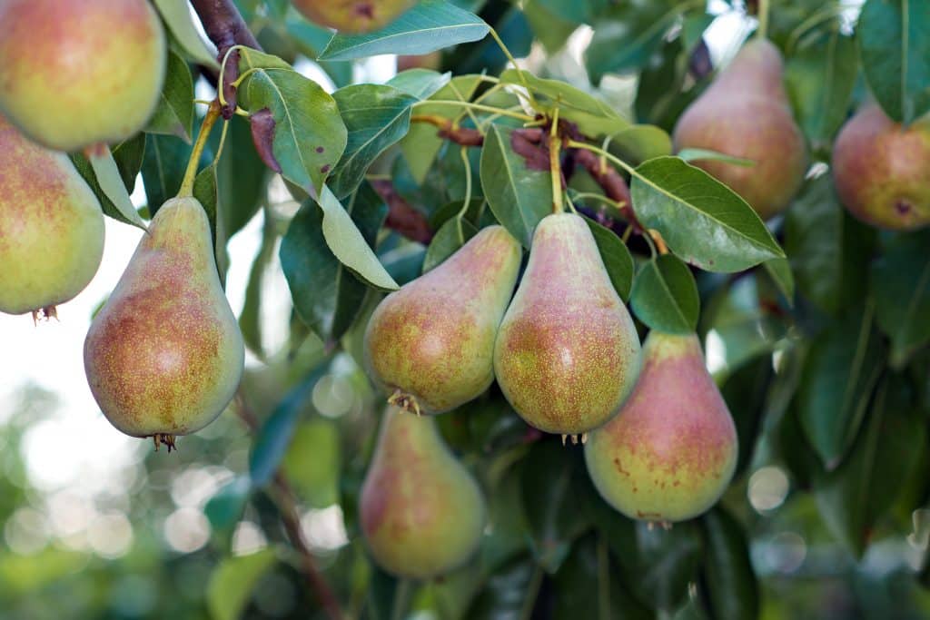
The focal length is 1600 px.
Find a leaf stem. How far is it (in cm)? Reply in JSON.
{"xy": [477, 107], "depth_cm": 74.1}
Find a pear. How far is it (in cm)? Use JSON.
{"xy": [165, 334], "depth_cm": 62.0}
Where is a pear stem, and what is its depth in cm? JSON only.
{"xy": [199, 150], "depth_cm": 66.1}
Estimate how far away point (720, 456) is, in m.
0.72
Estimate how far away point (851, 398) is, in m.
0.98
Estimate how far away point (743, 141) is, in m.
0.86
